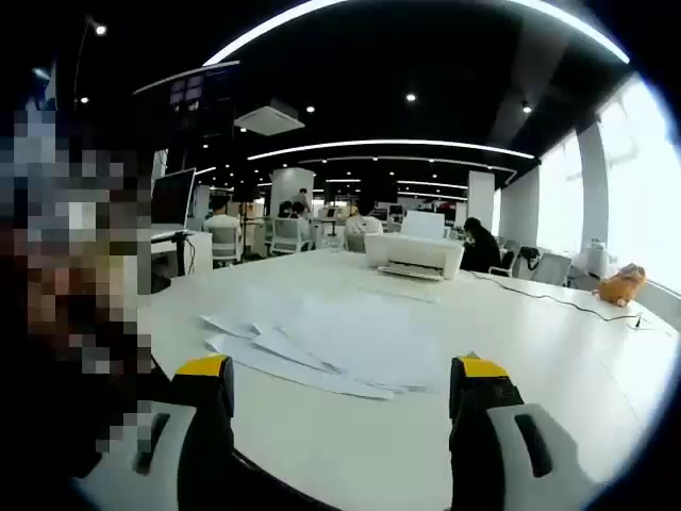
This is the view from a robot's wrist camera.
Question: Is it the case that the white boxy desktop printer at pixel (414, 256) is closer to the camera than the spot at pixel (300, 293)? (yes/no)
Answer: No

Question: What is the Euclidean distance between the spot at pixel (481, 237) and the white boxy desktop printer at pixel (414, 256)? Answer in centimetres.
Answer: Just about 220.2 centimetres.

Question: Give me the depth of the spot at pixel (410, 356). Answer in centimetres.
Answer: About 32.5 centimetres from the camera.

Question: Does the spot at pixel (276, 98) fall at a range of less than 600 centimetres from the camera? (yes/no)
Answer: Yes

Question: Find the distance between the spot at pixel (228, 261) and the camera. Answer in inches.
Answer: 105.3 inches from the camera.

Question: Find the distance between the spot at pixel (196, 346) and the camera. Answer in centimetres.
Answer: Close to 28.3 centimetres.

